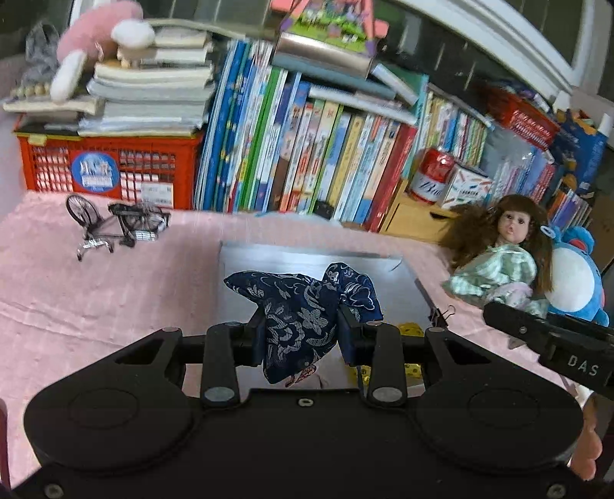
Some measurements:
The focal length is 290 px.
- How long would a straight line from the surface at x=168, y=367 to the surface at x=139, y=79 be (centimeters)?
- Approx. 41.0 centimeters.
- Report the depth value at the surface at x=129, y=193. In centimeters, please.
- Approx. 42.4 centimeters.
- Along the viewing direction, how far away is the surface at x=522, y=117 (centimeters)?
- Approx. 49.8 centimeters.
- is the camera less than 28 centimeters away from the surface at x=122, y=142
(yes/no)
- No.
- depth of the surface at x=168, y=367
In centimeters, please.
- Approx. 6.9 centimeters.
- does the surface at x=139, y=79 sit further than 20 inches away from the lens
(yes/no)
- No.
